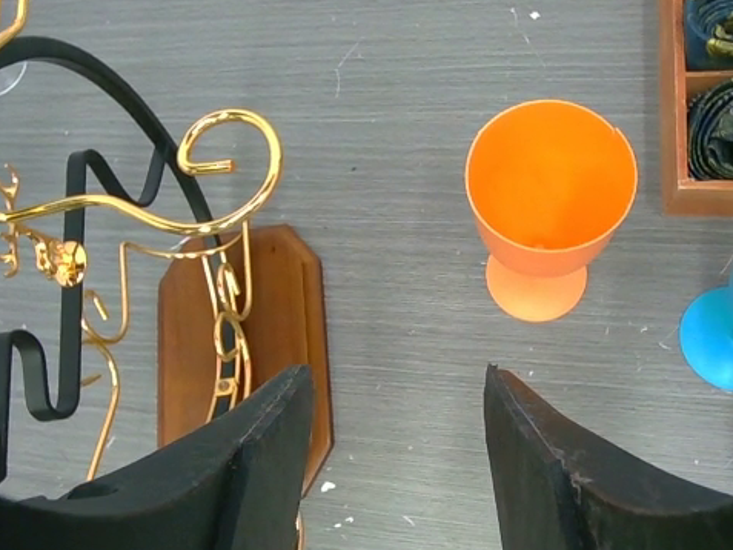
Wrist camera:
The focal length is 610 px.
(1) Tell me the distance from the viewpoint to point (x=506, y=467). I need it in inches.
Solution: 4.5 in
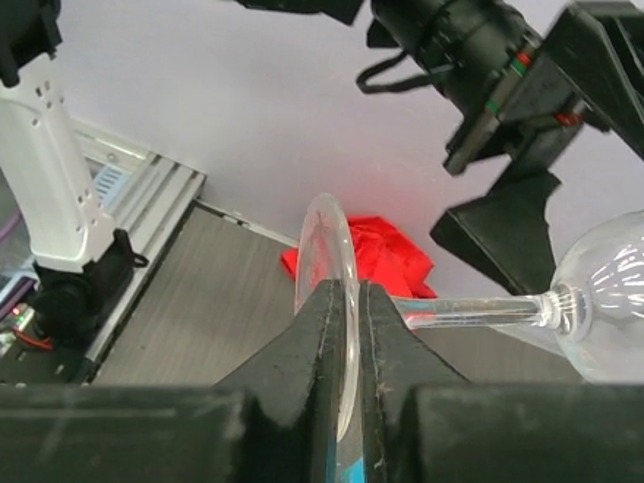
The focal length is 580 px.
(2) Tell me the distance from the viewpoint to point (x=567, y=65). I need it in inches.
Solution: 8.8 in
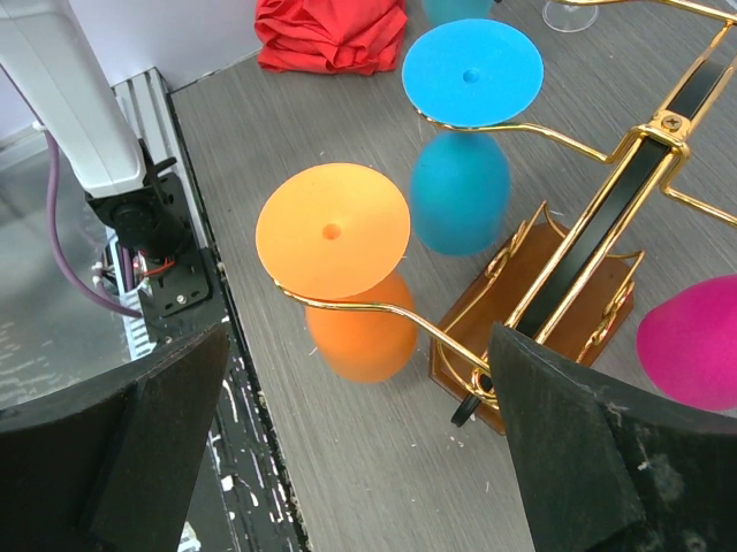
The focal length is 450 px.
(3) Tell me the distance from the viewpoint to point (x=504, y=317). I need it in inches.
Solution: 17.9 in
